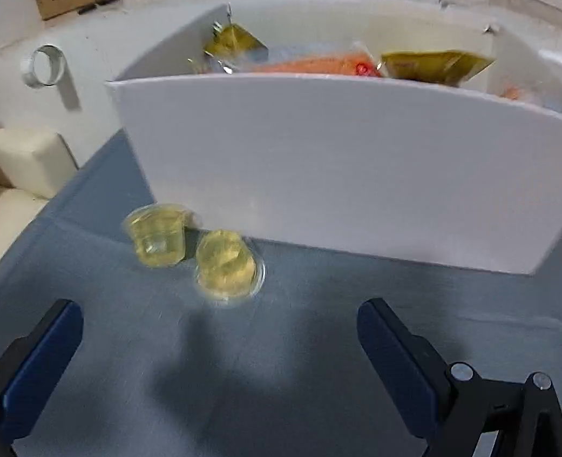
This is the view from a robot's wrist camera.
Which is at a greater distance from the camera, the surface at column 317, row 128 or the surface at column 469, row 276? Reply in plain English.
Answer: Between the surface at column 317, row 128 and the surface at column 469, row 276, the object deeper in the scene is the surface at column 469, row 276.
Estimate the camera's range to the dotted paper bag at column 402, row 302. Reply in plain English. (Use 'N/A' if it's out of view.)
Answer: N/A
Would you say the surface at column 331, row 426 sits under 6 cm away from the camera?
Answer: no
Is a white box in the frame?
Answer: yes
